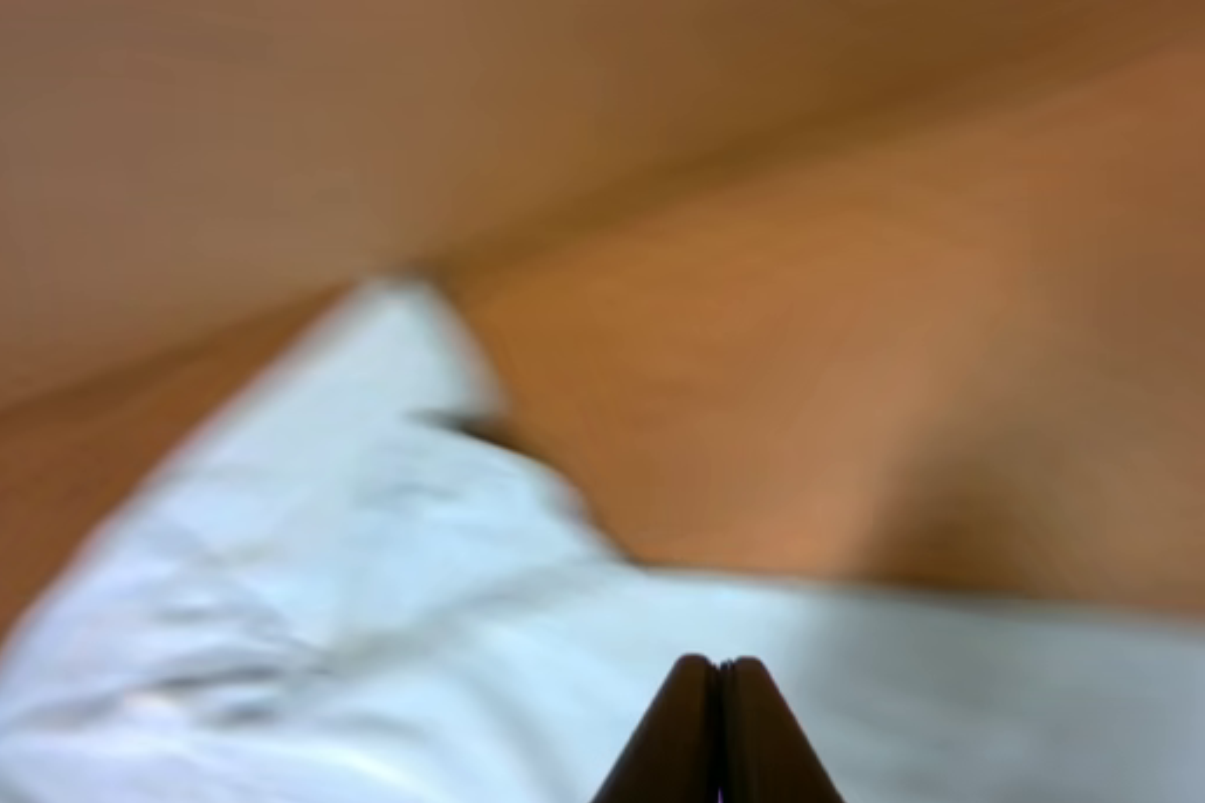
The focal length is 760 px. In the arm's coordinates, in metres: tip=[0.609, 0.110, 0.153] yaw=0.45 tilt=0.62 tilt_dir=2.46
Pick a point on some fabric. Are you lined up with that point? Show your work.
Fabric: pixel (345, 651)
Where the gripper would land if lowered vertically: (857, 585)
Gap right in the image ≈ -0.205 m
Gap up in the image ≈ -0.033 m
Image right, in the arm's axes = (cos(yaw), sin(yaw)) = (cos(0.45), sin(0.45)) = (0.900, 0.435)
Image up, in the arm's axes = (-sin(yaw), cos(yaw)) = (-0.435, 0.900)
Move = gap right × image right + gap up × image up = -0.205 × (0.900, 0.435) + (-0.033) × (-0.435, 0.900) = (-0.170, -0.119) m
New position = tip + move = (0.609, 0.110) + (-0.170, -0.119) = (0.439, -0.009) m
Distance to move = √((-0.170)² + (-0.119)²) = 0.208 m
Lined up (within 0.02 m)? 0.208 ≥ 0.02, so no
